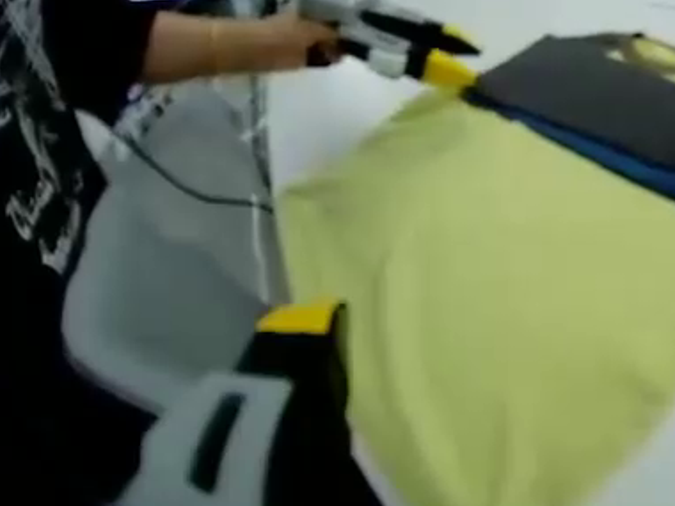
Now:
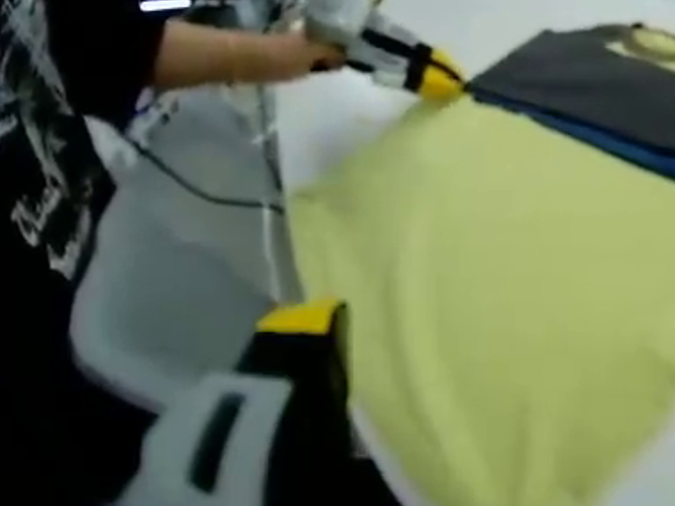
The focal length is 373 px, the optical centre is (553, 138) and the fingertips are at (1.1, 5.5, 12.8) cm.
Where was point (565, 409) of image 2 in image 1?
[544, 421]
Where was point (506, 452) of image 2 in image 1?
[485, 461]
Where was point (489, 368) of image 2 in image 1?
[471, 376]
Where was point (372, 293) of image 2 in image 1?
[360, 296]
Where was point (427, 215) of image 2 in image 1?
[417, 219]
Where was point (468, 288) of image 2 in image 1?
[454, 295]
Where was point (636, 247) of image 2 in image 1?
[626, 263]
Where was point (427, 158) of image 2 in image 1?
[419, 162]
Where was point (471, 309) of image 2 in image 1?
[457, 316]
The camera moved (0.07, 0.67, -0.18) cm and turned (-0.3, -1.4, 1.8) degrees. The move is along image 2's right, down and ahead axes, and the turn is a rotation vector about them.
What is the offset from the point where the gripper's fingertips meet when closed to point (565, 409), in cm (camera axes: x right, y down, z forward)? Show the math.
Same point in image 1: (544, 421)
Lens distortion: too large to triangulate
Depth by eye ≈ 13.8 cm
Right of the camera ≈ 0.5 cm
Down from the camera ≈ 12.4 cm
Offset = (right, down, depth) - fingertips = (0.5, 12.4, 13.8) - (1.1, 5.5, 12.8) = (-0.6, 6.9, 1.0) cm
Would the fingertips close on that exact spot? no
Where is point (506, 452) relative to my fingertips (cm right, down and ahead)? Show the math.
Same point in image 1: (485, 461)
Lens distortion: too large to triangulate
Depth by eye ≈ 12.3 cm
Right of the camera ≈ -2.1 cm
Down from the camera ≈ 14.2 cm
Offset = (right, down, depth) - fingertips = (-2.1, 14.2, 12.3) - (1.1, 5.5, 12.8) = (-3.2, 8.7, -0.5) cm
Would the fingertips close on that exact spot? no
